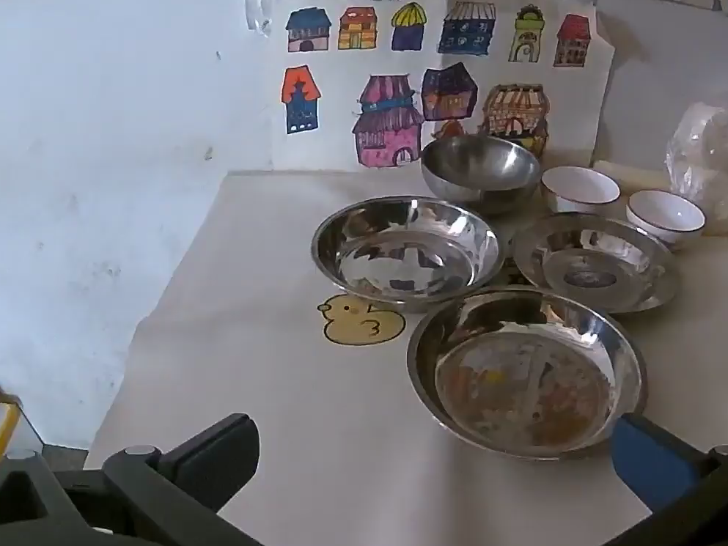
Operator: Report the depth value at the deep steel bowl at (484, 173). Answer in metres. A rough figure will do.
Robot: ~0.59 m
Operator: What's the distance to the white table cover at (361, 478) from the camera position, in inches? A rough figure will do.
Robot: ~13 in
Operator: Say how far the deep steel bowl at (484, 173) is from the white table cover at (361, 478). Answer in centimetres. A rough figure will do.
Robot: ~37 cm
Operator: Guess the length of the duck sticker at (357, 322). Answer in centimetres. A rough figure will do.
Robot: ~7 cm
